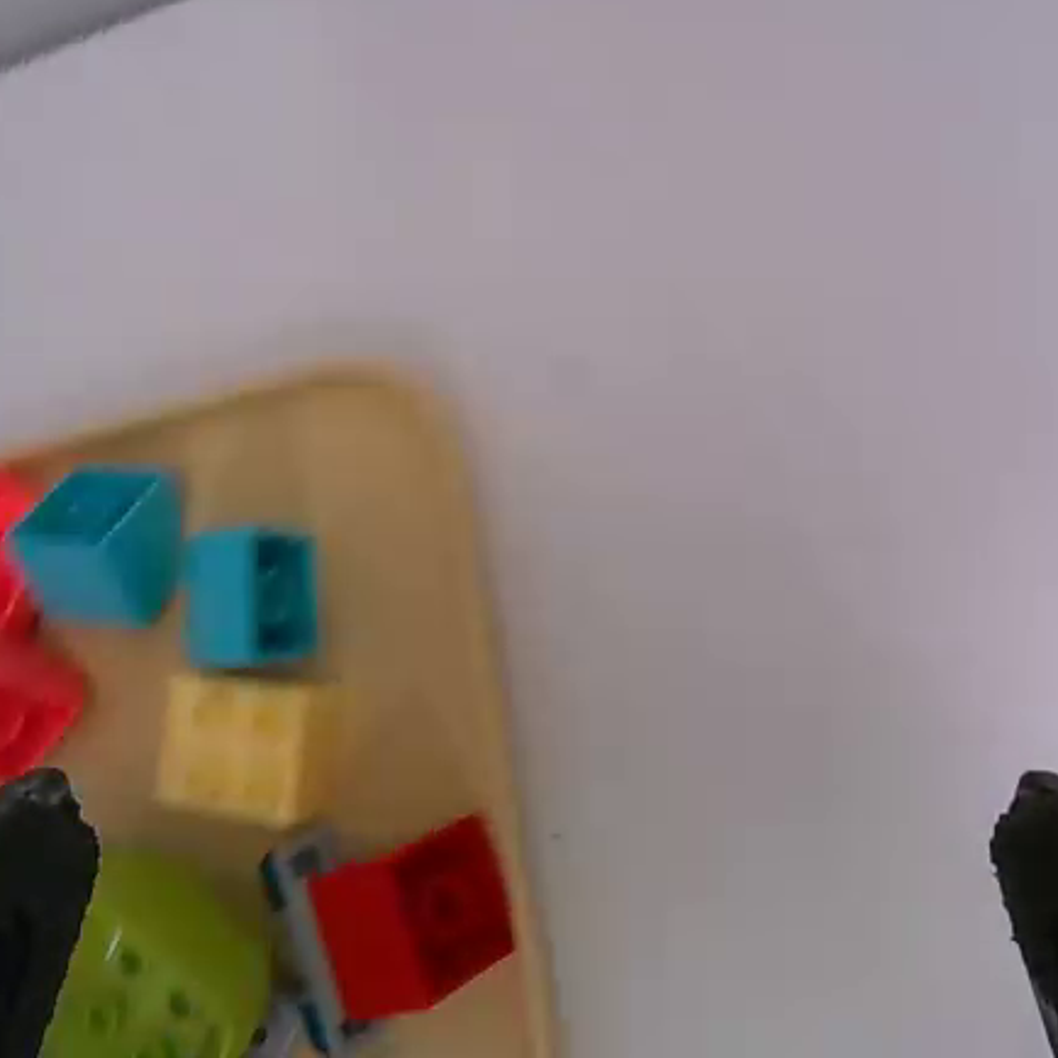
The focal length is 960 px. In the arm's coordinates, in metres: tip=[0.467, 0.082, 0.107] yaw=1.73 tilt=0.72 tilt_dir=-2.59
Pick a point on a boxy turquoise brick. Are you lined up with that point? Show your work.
Boxy turquoise brick: pixel (252, 600)
Where the gripper would land if lowered straight down: (720, 740)
Error right in the image: about -0.101 m
Error up in the image: about 0.031 m
Image right, in the arm's axes = (cos(yaw), sin(yaw)) = (cos(1.73), sin(1.73)) = (-0.159, 0.987)
Image up, in the arm's axes = (-sin(yaw), cos(yaw)) = (-0.987, -0.159)
Move = error right * image right + error up * image up = -0.101 * (-0.159, 0.987) + 0.031 * (-0.987, -0.159) = (-0.015, -0.105) m
Goal = tip + move = (0.467, 0.082) + (-0.015, -0.105) = (0.452, -0.023) m
Distance to move = sqrt((-0.015)^2 + (-0.105)^2) = 0.106 m
Lined up (within 0.02 m)? 0.106 >= 0.02, so no
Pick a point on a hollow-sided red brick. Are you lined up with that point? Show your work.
Hollow-sided red brick: pixel (422, 915)
Where the gripper would land if lowered straight down: (720, 740)
Error right in the image: about -0.060 m
Error up in the image: about -0.036 m
Image right, in the arm's axes = (cos(yaw), sin(yaw)) = (cos(1.73), sin(1.73)) = (-0.159, 0.987)
Image up, in the arm's axes = (-sin(yaw), cos(yaw)) = (-0.987, -0.159)
Move = error right * image right + error up * image up = -0.060 * (-0.159, 0.987) + (-0.036) * (-0.987, -0.159) = (0.045, -0.053) m
Goal = tip + move = (0.467, 0.082) + (0.045, -0.053) = (0.512, 0.029) m
Distance to move = sqrt(0.045^2 + (-0.053)^2) = 0.070 m
Lined up (within 0.02 m)? 0.070 >= 0.02, so no
